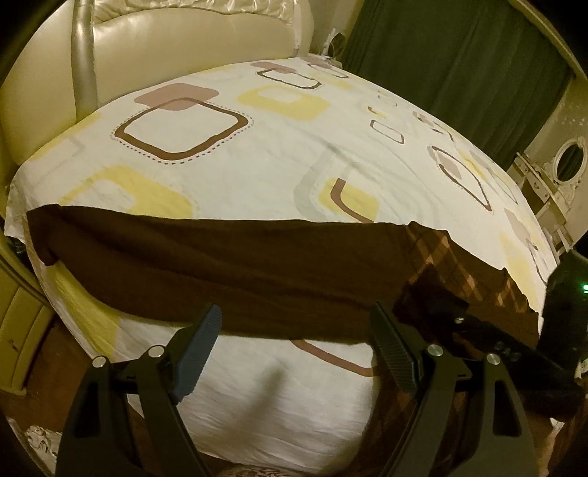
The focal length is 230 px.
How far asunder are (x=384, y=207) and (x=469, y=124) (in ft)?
9.11

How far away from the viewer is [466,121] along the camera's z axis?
5.780ft

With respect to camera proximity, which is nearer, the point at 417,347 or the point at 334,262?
the point at 417,347

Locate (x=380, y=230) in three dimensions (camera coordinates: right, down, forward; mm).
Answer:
(103, -19, 262)

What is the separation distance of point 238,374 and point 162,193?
21.3 cm

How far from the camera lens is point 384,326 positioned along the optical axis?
94 millimetres

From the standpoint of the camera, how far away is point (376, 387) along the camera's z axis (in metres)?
0.16

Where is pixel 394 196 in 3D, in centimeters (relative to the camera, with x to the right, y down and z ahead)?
(15.9, -8.1, 33.3)

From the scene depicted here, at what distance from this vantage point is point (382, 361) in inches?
6.96

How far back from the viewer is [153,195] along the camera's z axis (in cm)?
22.4

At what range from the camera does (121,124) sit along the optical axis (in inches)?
11.49

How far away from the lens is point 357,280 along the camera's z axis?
8.43 inches

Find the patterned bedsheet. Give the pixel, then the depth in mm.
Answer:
(258, 154), 311 mm

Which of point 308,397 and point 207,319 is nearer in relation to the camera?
point 207,319

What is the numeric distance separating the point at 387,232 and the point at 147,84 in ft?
2.29

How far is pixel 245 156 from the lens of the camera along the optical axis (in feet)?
0.99

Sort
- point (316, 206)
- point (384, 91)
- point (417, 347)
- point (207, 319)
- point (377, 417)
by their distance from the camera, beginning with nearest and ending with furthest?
point (417, 347) < point (207, 319) < point (377, 417) < point (316, 206) < point (384, 91)

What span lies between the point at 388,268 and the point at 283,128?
309 millimetres
